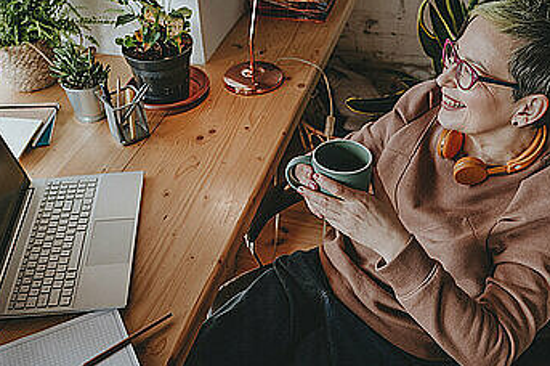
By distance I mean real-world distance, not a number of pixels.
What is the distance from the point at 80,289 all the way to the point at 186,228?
245mm

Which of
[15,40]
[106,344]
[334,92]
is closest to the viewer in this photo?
[106,344]

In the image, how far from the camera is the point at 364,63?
2.84 metres

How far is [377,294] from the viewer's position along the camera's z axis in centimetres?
125

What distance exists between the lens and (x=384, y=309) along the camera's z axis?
49.1 inches

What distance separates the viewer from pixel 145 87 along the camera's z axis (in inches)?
58.9

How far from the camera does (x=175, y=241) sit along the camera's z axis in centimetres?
121

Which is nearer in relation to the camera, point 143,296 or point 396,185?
point 143,296

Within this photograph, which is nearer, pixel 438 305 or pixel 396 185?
pixel 438 305

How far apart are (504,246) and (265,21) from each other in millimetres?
1204

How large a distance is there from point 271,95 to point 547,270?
0.87 m

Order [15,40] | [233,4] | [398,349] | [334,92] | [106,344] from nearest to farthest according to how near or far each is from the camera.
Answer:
[106,344] → [398,349] → [15,40] → [233,4] → [334,92]

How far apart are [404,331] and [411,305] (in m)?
0.18

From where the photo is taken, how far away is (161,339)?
3.35ft

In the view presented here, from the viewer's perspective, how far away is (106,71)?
158 centimetres

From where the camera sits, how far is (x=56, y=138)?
152cm

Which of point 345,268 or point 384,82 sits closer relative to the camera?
point 345,268

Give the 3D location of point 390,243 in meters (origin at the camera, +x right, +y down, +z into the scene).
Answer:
(0.20, 0.10, 1.09)

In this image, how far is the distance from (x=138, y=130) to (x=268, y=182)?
1.12ft

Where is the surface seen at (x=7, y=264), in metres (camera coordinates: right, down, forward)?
(-0.50, 0.15, 1.14)

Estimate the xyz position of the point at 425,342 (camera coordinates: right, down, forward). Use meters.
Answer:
(0.29, 0.30, 1.21)

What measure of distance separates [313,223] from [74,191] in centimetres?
121

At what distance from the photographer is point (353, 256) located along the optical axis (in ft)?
4.36
